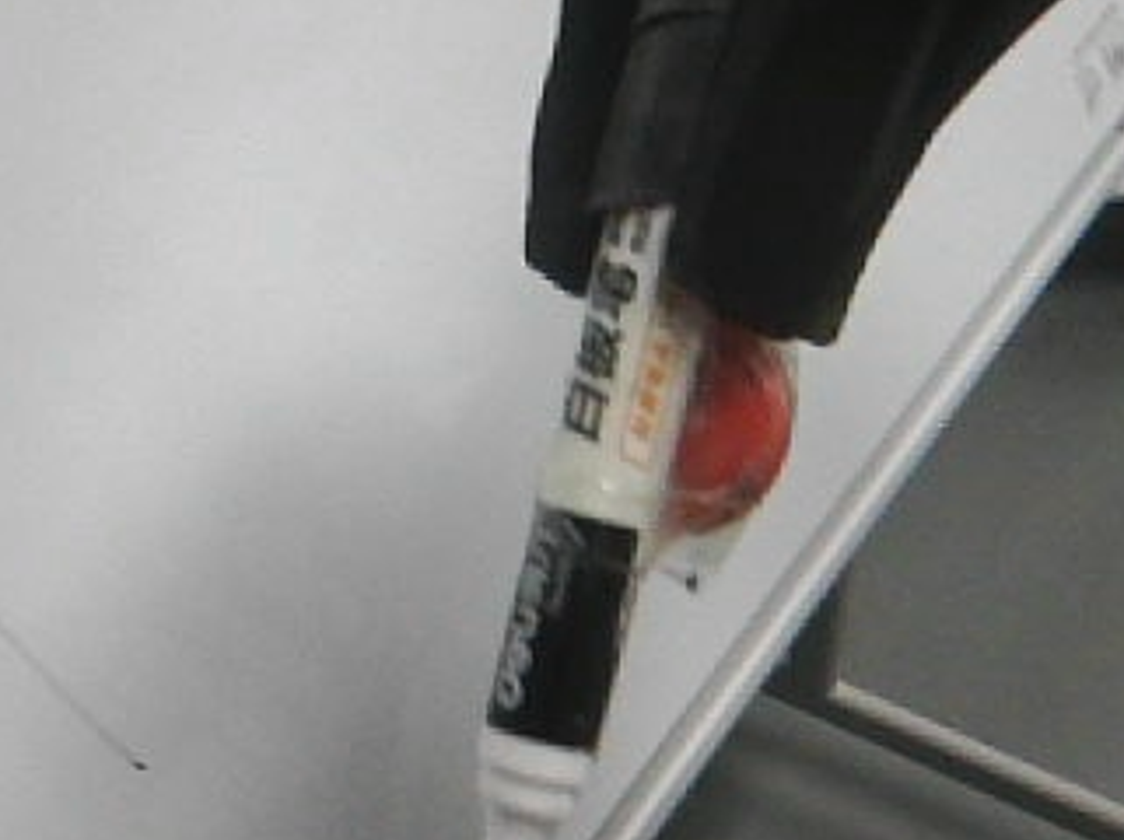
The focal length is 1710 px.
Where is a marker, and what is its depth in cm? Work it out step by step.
Position in the image: (604, 488)
Edge pixels: (520, 576), (629, 602)
Size in pixels = √((629 − 520)² + (602 − 576)²) = 112 px
Physical size ≈ 1.3 cm
Depth = focal length × physical size ÷ size in pixels = 1710 × 1.3 ÷ 112 = 19.8 cm
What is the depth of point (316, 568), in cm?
40.7
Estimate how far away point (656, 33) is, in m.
0.19
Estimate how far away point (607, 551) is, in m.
0.19
